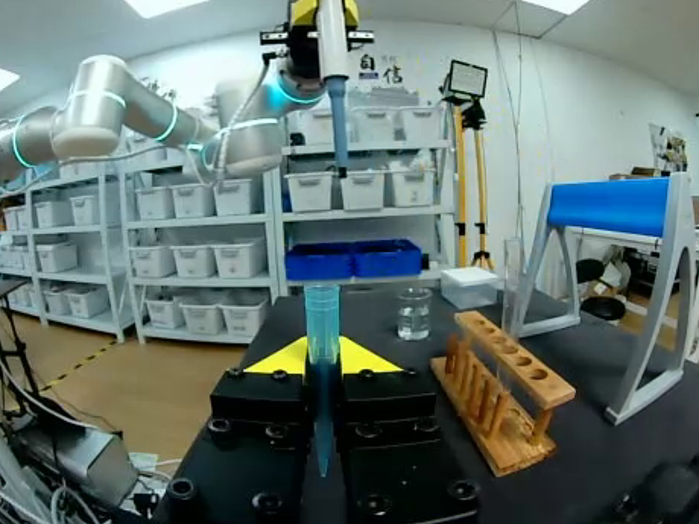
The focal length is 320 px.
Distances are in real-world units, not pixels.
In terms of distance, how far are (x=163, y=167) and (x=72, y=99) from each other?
1819mm

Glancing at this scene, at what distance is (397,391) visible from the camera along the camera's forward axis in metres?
0.09

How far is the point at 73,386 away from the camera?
1324 mm

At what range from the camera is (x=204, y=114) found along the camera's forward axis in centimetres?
186.2

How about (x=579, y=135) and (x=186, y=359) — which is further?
(x=579, y=135)

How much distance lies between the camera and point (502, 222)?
2.53 metres

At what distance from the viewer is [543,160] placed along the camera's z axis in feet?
8.08

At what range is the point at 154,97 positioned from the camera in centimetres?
50.8

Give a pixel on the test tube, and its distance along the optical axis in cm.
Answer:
(319,357), 10.7 cm

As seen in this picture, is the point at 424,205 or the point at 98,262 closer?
the point at 424,205

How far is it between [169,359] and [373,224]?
184.4 cm

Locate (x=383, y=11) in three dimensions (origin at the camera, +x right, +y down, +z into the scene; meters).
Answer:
(0.334, -2.069, 2.072)

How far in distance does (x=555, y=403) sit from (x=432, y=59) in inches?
111.01

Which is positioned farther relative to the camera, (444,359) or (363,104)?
(363,104)

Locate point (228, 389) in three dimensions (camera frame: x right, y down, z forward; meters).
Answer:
(-0.034, 0.038, 0.083)

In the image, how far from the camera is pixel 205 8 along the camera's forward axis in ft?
5.66

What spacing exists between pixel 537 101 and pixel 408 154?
5.255 feet

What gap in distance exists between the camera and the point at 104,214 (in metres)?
1.88
